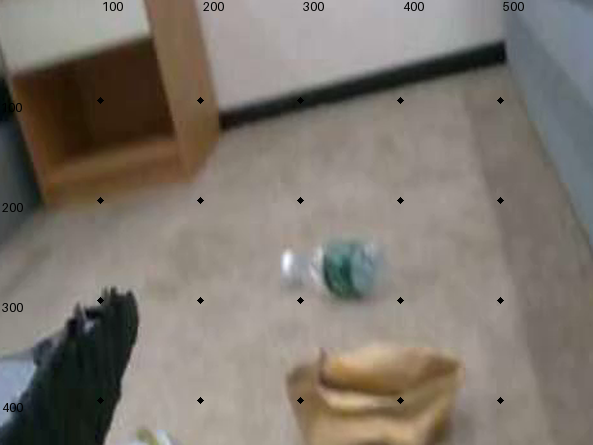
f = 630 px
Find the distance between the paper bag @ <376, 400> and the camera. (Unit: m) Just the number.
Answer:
0.65
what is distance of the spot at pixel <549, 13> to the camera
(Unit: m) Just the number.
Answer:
0.88
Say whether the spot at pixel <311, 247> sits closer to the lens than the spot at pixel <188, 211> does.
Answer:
Yes.
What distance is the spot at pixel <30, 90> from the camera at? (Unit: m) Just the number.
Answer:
1.68
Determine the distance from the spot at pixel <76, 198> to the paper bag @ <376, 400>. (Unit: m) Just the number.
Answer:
1.24
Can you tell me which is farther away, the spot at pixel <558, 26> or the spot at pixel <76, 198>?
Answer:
spot at pixel <76, 198>
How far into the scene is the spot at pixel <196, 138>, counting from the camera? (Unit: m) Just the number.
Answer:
1.69
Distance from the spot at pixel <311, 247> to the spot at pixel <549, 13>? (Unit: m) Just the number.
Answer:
0.47
